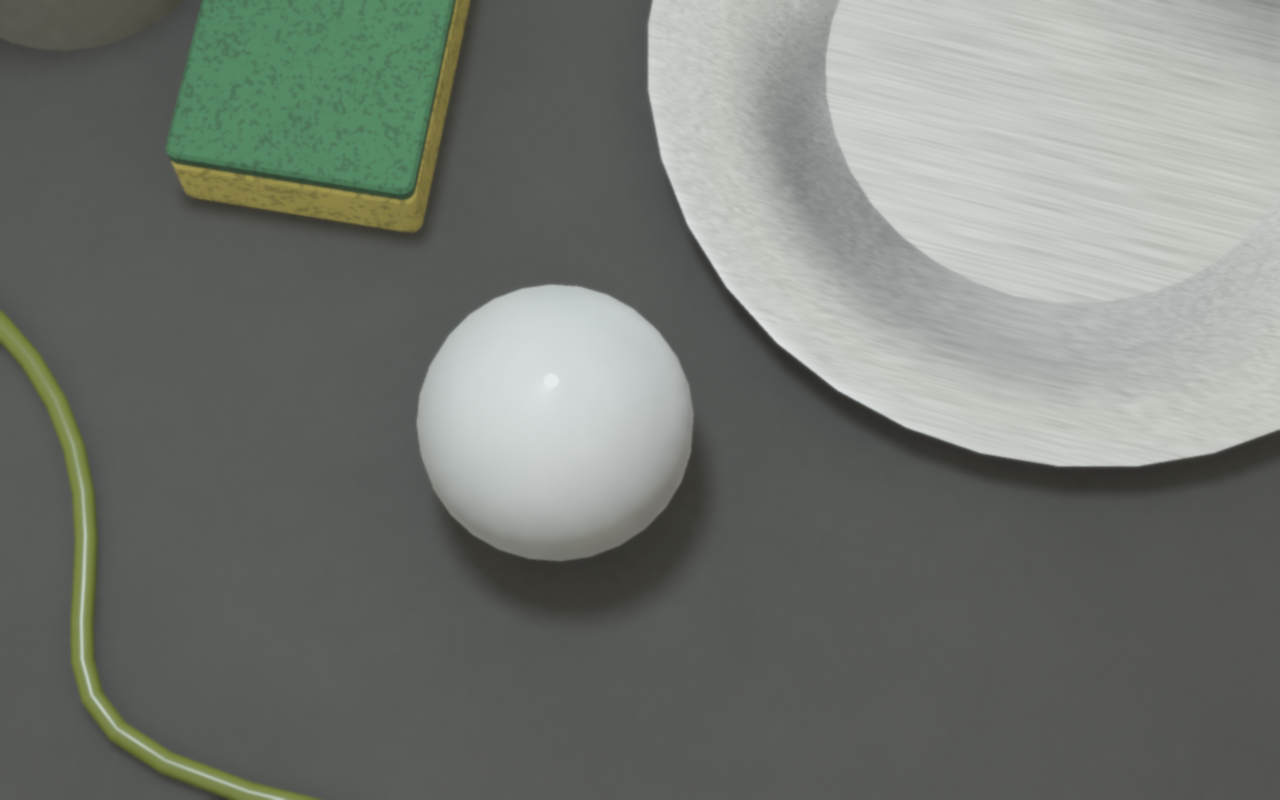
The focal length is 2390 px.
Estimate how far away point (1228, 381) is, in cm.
60.4
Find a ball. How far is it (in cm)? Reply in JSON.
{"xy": [555, 423], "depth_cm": 54.6}
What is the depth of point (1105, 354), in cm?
61.0
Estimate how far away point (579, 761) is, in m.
0.59
